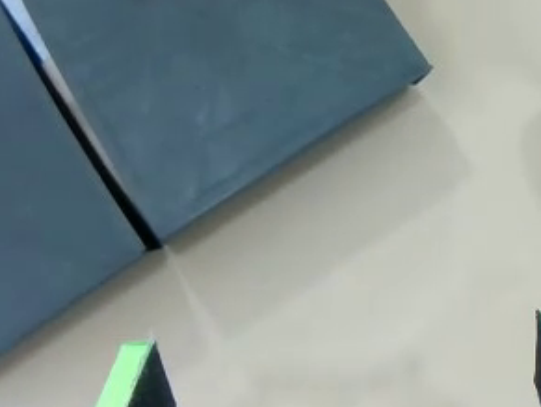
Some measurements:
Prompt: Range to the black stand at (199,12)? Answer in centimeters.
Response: 44.2

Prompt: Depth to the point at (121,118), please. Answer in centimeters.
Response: 43.6

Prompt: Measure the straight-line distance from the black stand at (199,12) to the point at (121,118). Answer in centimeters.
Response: 8.9

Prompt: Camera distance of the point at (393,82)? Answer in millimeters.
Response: 436

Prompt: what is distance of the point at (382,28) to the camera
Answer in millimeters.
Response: 441

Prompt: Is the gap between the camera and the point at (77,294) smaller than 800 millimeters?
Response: Yep.

